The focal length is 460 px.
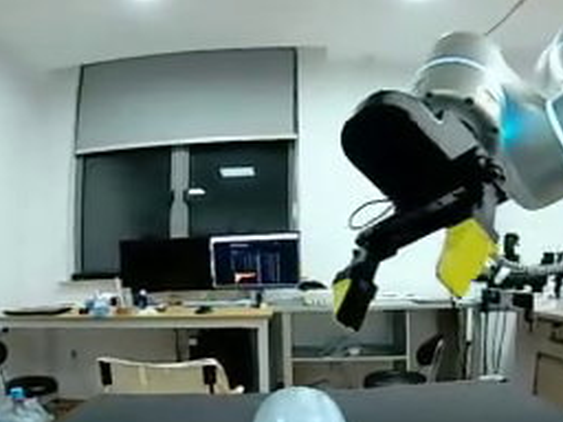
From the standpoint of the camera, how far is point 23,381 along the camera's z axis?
6.835 ft

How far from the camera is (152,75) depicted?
3.219 meters

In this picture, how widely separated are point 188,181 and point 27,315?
4.635 ft

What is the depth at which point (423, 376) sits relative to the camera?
1.977m

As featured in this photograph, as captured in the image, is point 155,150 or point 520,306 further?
point 155,150

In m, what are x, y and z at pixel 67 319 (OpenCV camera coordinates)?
(-1.135, 0.527, 2.205)

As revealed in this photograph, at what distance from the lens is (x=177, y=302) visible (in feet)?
8.974

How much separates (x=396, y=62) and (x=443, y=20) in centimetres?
58.2

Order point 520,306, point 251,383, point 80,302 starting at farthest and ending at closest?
point 80,302, point 251,383, point 520,306

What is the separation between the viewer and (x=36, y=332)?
283.1cm

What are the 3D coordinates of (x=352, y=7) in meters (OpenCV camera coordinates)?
(0.413, -1.258, 2.616)

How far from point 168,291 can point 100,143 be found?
48.98 inches

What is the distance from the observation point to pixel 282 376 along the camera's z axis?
2508 mm

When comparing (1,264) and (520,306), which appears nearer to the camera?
(520,306)

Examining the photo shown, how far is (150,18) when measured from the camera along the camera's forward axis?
2641mm

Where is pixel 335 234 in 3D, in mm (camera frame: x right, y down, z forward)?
(350, 148, 3009)

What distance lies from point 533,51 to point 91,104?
3173mm

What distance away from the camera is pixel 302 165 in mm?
3089

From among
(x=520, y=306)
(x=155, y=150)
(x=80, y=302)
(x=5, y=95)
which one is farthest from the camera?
(x=155, y=150)

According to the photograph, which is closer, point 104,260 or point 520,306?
point 520,306

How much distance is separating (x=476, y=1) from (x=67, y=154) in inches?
113.59

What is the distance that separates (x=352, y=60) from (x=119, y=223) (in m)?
2.011

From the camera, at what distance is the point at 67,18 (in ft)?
8.007
